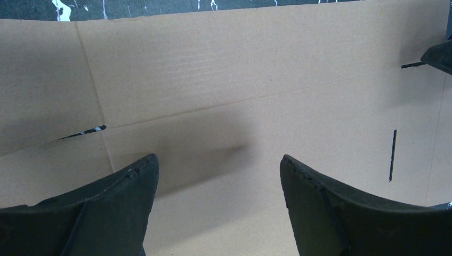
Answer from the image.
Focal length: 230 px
Question: Along the approach direction, how far is the cardboard at (x=220, y=90) past the fingertips? (Unit: cm)
Answer: 3.8 centimeters

